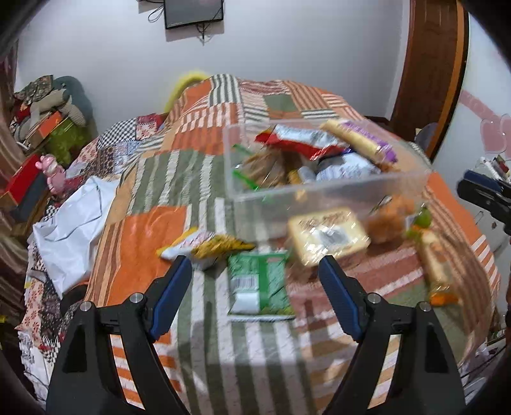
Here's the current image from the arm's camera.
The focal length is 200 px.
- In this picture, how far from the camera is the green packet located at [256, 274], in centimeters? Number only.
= 16.6
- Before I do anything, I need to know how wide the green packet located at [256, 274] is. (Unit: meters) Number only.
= 0.048
